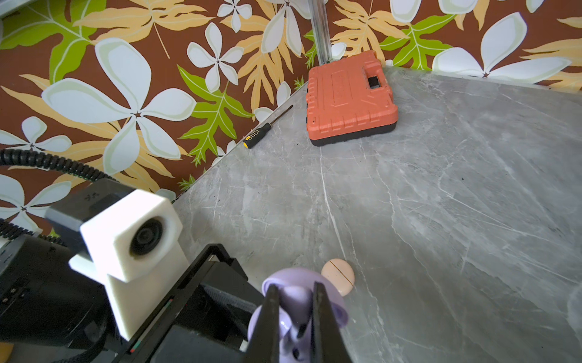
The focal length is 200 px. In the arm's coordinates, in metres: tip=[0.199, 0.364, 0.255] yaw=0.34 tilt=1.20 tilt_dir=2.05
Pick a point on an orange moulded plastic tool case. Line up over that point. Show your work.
Orange moulded plastic tool case: at (352, 110)
Going straight down, the gripper lands at: (292, 298)
Error right in the picture: about 0.081 m
Error up in the picture: about 0.374 m
Picture right, in the arm's axes = (cos(yaw), sin(yaw)) = (cos(0.34), sin(0.34)) = (0.943, 0.333)
Picture up, in the arm's axes = (-sin(yaw), cos(yaw)) = (-0.333, 0.943)
Move = error right * picture right + error up * picture up = 0.081 * (0.943, 0.333) + 0.374 * (-0.333, 0.943) = (-0.048, 0.380) m
New position = tip + move = (0.199, 0.364) + (-0.048, 0.380) = (0.151, 0.744) m
Distance to move = sqrt((-0.048)^2 + 0.380^2) = 0.383 m
Lined up before moving (within 0.02 m)? 0.383 >= 0.02, so no
